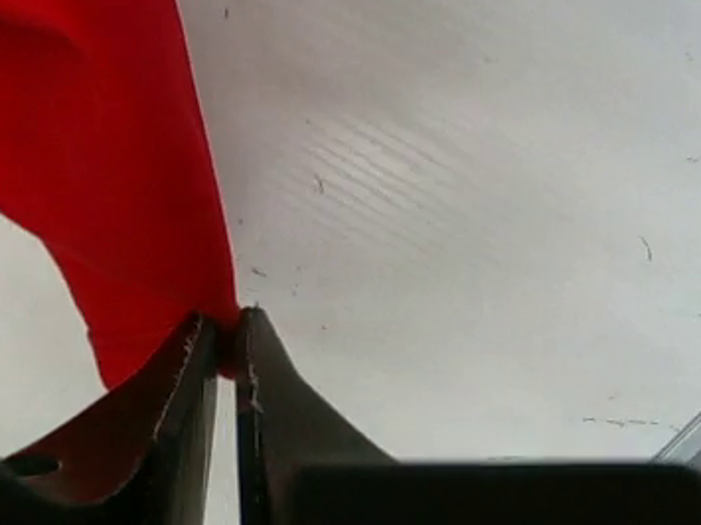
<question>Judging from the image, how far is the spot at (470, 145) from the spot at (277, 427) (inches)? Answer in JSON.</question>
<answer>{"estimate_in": 6.2}</answer>
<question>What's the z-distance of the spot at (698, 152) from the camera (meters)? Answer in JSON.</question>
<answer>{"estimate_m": 0.228}</answer>
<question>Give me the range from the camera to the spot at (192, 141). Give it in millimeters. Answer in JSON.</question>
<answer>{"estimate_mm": 193}</answer>
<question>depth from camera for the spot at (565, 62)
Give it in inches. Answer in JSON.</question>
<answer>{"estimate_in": 8.5}</answer>
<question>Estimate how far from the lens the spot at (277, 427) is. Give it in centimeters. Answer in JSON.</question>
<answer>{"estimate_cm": 8.7}</answer>
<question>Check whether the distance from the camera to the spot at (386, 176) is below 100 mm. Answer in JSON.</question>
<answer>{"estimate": false}</answer>
